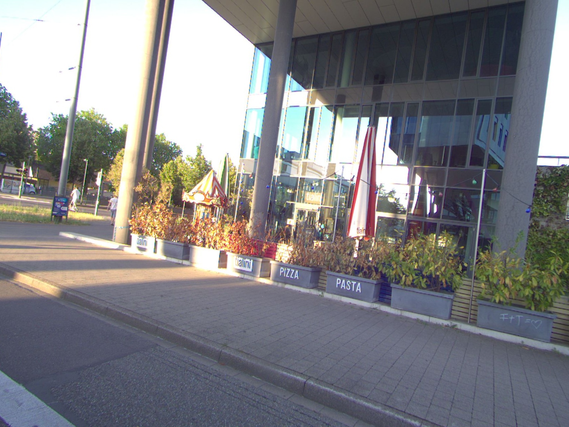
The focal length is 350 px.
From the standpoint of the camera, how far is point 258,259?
304 inches

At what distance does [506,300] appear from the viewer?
17.1 feet

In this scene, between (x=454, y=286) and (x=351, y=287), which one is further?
(x=351, y=287)

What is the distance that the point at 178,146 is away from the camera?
3097 inches

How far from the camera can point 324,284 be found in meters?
7.46

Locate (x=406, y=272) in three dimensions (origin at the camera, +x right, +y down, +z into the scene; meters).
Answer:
(2.15, 1.00, 6.12)

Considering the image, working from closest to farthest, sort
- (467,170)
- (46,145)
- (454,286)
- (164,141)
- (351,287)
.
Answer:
(454,286), (351,287), (467,170), (46,145), (164,141)

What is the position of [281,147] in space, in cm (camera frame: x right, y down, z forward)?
(-14, -326, 1818)

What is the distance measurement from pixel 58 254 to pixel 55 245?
63.6 inches

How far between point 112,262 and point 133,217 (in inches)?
154

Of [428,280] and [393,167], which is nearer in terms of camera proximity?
[428,280]

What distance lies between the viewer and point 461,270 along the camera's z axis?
18.6 ft

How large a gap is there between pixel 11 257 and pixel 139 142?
5.47m

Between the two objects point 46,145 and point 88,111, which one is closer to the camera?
point 46,145

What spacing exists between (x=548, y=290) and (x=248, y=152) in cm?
1623

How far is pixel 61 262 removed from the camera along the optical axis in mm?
7446

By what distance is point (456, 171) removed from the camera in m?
13.8

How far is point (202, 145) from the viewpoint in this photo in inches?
1257

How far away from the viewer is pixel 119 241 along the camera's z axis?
37.9 ft

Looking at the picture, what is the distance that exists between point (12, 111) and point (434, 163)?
59208mm

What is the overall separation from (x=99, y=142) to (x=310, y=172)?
199 feet

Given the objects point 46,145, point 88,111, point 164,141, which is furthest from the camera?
point 164,141

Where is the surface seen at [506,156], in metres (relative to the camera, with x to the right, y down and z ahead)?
(4.83, -1.18, 7.52)
